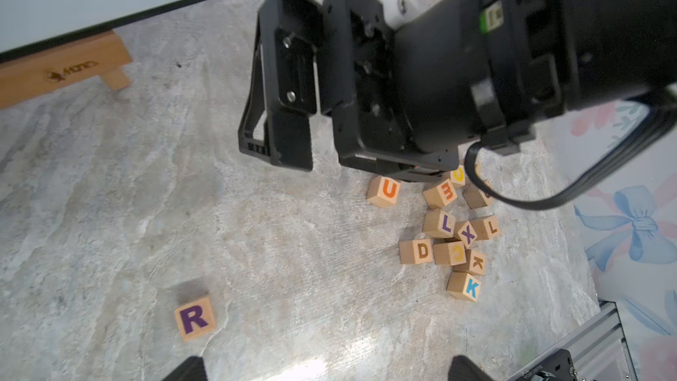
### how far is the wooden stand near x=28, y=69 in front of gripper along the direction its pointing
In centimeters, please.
Around 15.0 cm.

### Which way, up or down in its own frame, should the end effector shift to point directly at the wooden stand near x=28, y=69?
Up.

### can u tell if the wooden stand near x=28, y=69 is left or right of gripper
Left.

